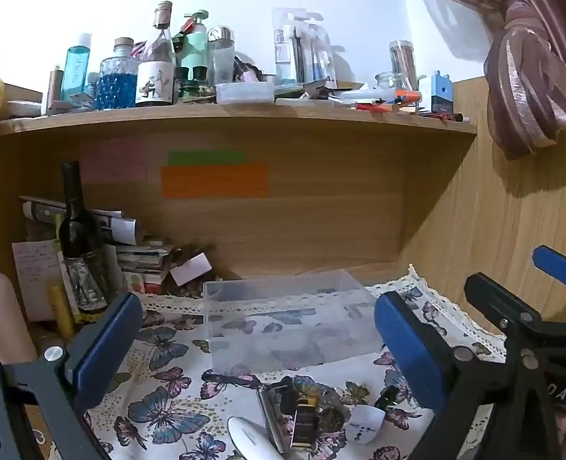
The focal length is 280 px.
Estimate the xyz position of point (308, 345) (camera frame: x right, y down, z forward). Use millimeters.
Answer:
(36, 153, 350)

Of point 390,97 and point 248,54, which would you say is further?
point 248,54

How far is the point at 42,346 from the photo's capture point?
1.003ft

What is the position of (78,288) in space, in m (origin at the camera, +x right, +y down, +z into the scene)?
(-0.294, 0.090, 0.321)

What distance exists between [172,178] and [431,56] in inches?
24.70

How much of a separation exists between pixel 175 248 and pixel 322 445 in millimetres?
417

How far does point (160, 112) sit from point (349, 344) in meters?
0.390

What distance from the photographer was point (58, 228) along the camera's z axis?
33.2 cm

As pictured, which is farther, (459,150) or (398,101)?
(459,150)

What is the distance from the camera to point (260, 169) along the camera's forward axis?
0.528 meters

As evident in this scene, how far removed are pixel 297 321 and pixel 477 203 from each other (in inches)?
14.64

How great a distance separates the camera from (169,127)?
39.2cm

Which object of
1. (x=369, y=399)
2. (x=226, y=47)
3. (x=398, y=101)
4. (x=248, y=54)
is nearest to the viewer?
(x=369, y=399)

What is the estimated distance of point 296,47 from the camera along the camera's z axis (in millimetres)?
434

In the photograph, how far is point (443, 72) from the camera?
45.8 centimetres

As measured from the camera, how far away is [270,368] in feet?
1.143

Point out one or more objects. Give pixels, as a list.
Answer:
- clear box [290,321]

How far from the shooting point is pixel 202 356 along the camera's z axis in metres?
0.367
